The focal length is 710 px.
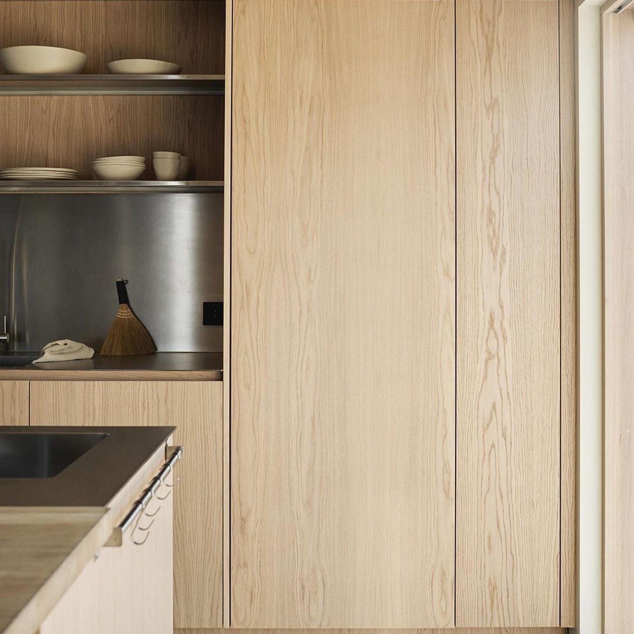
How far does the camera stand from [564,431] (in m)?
2.23

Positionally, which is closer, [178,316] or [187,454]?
[187,454]

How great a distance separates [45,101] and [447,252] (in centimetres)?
167

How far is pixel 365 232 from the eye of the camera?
7.31 ft

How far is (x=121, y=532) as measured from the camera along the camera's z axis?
1017mm

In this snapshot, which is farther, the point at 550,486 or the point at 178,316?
the point at 178,316

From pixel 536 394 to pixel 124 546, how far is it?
4.89 ft

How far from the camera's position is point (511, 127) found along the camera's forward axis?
222cm

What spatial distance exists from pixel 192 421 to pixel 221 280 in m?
0.74

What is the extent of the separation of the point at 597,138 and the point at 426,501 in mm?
1252

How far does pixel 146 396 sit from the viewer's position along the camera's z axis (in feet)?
7.30

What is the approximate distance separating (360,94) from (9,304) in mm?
1589

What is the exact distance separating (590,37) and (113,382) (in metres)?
1.82

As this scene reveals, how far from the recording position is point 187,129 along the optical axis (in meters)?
2.76

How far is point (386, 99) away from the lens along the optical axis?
87.6 inches

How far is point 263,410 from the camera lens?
7.36ft

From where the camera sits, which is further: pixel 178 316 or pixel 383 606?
pixel 178 316

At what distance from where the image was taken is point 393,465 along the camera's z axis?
2236 mm

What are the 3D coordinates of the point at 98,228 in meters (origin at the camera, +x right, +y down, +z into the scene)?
(-0.86, -0.35, 2.80)

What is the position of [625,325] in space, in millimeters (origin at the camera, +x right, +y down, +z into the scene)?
(948, 27, 2189)

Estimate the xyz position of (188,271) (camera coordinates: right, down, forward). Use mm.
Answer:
(-506, -180, 2801)
